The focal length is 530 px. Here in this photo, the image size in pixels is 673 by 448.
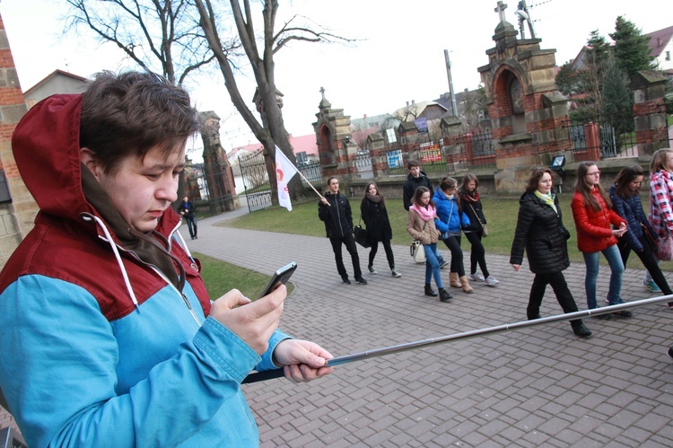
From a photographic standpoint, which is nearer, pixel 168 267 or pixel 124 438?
pixel 124 438

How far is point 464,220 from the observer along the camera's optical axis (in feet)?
27.3

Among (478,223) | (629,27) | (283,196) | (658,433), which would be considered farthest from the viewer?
(629,27)

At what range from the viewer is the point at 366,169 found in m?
24.7

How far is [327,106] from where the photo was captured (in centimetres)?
2628

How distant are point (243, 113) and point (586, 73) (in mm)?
25018

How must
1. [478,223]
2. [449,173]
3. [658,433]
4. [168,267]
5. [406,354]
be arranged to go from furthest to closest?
[449,173] → [478,223] → [406,354] → [658,433] → [168,267]

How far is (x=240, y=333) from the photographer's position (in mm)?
1246

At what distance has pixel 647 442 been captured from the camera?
12.0ft

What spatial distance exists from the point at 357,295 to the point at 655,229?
445cm

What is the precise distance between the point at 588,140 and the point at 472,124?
26.2 meters

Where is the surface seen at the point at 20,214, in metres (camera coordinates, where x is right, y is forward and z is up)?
(-4.75, 7.95, 0.15)

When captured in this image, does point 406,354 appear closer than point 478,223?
Yes

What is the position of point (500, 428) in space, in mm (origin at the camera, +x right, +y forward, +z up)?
(1271, 4109, -1588)

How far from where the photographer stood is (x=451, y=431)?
13.7 ft

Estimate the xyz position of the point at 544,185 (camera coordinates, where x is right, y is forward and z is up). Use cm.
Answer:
(234, 597, 43)

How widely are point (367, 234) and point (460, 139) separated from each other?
1014 centimetres

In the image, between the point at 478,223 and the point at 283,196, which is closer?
the point at 478,223

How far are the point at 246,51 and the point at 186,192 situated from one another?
12.2 m

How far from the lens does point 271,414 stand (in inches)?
198

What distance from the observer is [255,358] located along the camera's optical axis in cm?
126

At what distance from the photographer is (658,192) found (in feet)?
19.9

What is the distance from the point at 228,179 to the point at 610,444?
98.1ft
